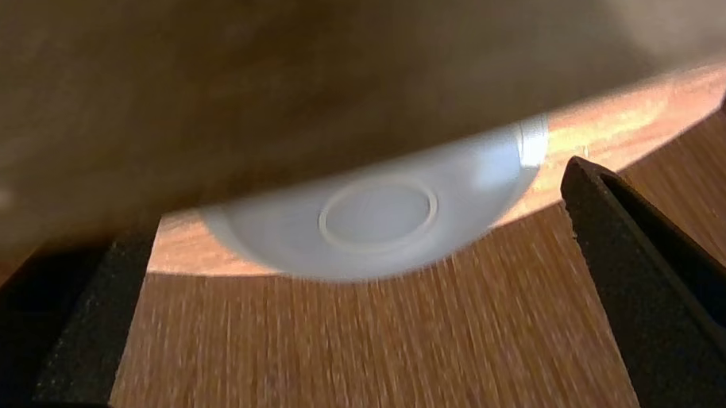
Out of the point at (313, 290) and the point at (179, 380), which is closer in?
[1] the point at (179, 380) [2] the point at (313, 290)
1
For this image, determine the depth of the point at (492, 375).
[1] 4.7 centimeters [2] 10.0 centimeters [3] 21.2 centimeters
3
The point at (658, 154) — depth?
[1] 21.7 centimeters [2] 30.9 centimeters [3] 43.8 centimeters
1
